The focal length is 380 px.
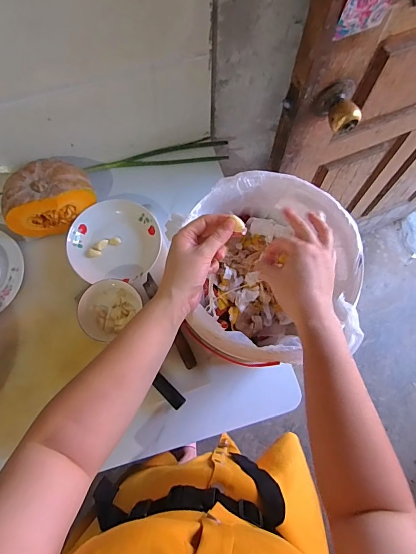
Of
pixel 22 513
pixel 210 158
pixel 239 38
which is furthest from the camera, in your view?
pixel 210 158

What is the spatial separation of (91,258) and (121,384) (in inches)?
16.63

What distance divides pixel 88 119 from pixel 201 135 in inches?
9.84

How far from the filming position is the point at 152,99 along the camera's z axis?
29.19 inches

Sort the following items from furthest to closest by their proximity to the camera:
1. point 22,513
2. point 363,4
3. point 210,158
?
point 210,158 → point 363,4 → point 22,513

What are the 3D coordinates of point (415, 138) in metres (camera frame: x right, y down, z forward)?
(0.506, -0.336, 0.956)

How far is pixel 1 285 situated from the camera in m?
0.731

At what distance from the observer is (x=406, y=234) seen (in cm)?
159.2

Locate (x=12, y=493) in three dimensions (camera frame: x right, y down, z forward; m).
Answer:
(-0.166, 0.183, 0.307)

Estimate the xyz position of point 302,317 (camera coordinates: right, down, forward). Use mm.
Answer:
(106, 46, 424)

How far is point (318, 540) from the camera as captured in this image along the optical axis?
429 mm

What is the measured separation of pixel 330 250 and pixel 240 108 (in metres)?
0.516

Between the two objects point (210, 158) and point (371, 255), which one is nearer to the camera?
point (210, 158)

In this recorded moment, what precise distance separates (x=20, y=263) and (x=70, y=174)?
20.3 cm

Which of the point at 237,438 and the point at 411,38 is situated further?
the point at 237,438

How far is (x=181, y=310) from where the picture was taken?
438 millimetres

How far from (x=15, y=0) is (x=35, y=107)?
180mm

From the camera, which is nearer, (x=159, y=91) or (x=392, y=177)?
(x=159, y=91)

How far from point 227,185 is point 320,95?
254mm

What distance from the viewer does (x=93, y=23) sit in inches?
22.99

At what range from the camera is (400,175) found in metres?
1.142

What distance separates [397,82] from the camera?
0.709m

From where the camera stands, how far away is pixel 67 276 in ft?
2.431
